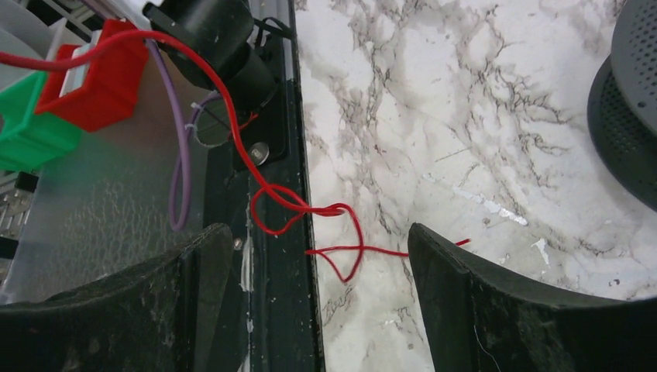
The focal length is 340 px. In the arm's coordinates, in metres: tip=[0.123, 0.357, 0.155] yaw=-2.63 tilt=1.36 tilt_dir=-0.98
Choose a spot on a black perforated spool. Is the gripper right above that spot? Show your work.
Black perforated spool: pixel (624, 139)
Going straight down, the gripper lands at: (393, 287)
Offset right in the image ≈ 0.177 m
Offset up in the image ≈ 0.084 m
Image right, in the arm's axes = (cos(yaw), sin(yaw)) = (cos(-2.63), sin(-2.63)) = (-0.872, -0.490)
Image up, in the arm's axes = (-sin(yaw), cos(yaw)) = (0.490, -0.872)
Move = offset right * image right + offset up * image up = 0.177 * (-0.872, -0.490) + 0.084 * (0.490, -0.872) = (-0.113, -0.160) m
Target = tip + move = (0.123, 0.357) + (-0.113, -0.160) = (0.010, 0.197) m
Distance to move = sqrt((-0.113)^2 + (-0.160)^2) = 0.196 m
Lined up (within 0.02 m)? 0.196 >= 0.02, so no
